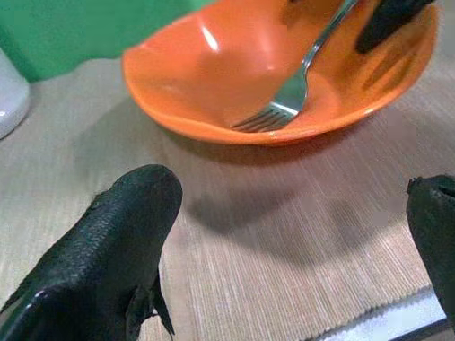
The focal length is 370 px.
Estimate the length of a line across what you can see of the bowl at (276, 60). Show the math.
Physical size ≈ 18.5 cm
Edge pixels: (122, 60), (428, 60)
Apparent size = 428 − 122 = 306 px
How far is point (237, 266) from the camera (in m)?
0.183
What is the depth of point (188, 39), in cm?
28.2
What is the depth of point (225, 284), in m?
0.178
